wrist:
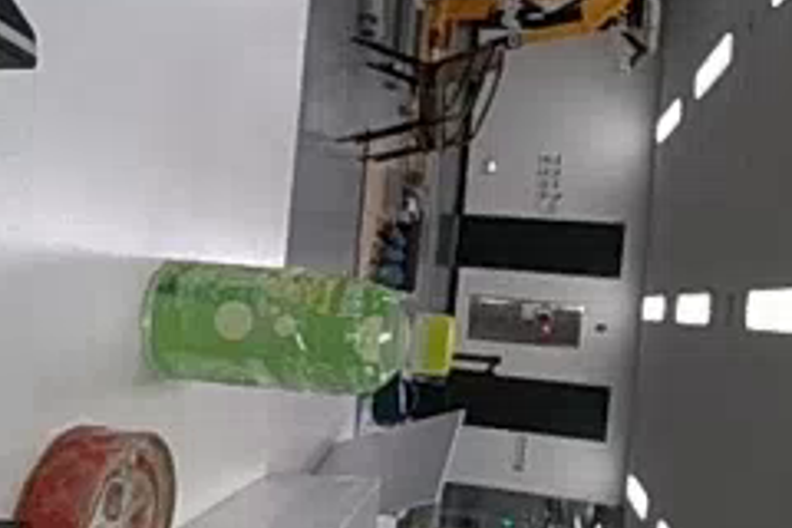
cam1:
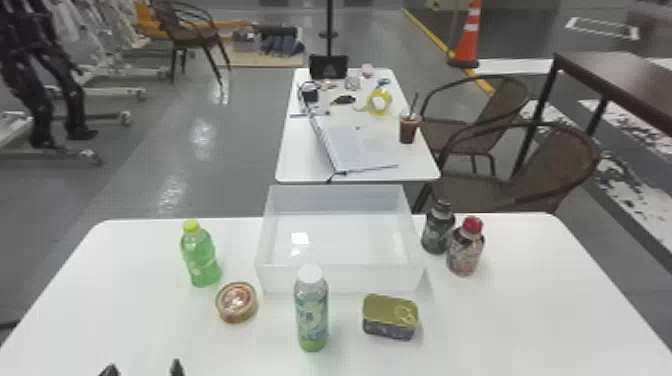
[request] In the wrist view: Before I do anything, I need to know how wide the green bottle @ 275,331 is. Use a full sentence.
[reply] The breadth of the green bottle @ 275,331 is about 0.057 meters.
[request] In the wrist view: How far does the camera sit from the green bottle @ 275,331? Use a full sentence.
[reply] Relative to the camera, the green bottle @ 275,331 sits at a depth of 0.342 meters.
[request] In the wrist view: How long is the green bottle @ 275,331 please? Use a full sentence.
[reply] End to end, the green bottle @ 275,331 spans about 0.133 meters.
